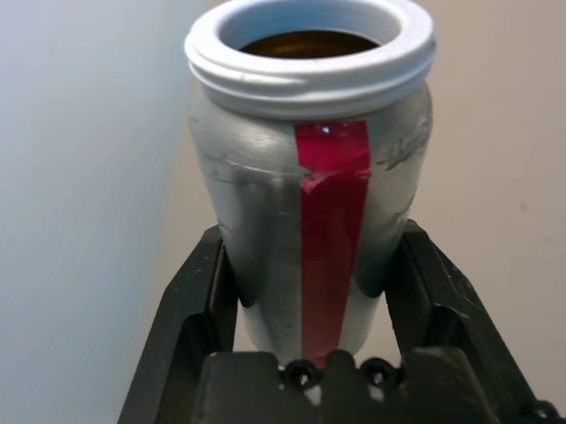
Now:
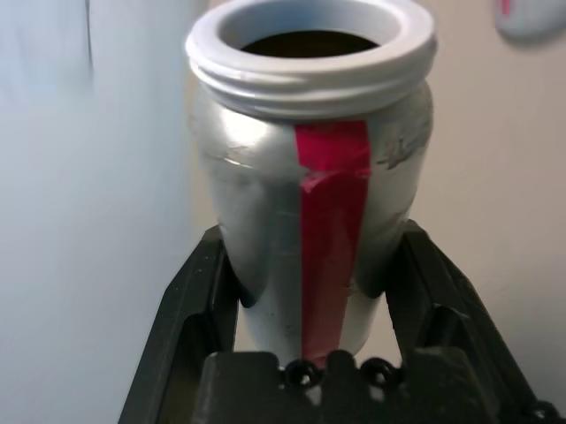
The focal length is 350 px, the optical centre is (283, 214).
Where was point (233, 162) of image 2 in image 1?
moved
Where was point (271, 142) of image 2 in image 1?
moved
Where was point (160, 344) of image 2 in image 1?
on the gripper
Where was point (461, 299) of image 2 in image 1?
on the gripper
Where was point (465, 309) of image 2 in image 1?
on the gripper
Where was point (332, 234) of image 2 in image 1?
on the gripper
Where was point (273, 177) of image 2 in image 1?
moved
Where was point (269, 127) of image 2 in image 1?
moved
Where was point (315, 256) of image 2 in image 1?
on the gripper
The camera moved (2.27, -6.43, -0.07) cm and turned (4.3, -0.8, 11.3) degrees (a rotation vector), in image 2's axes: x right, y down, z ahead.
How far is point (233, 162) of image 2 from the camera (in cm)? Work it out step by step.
Match in image 1: it moved, so can't triangulate
Estimated depth ~ 6.3 cm
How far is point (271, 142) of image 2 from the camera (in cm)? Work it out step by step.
Match in image 1: it moved, so can't triangulate
Estimated depth ~ 5.9 cm
